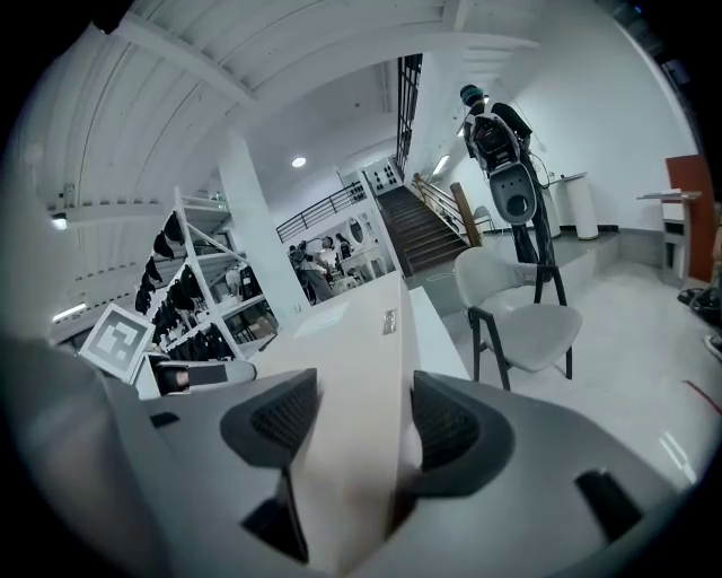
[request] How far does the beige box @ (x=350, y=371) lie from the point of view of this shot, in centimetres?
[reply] 10.8 centimetres
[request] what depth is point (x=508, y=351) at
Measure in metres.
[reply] 0.529 metres
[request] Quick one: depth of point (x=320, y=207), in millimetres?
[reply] 6617 millimetres
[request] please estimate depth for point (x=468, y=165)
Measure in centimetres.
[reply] 326.0 centimetres
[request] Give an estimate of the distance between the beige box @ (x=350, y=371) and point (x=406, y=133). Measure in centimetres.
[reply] 583.9 centimetres
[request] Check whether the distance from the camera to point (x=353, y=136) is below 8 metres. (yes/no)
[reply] Yes
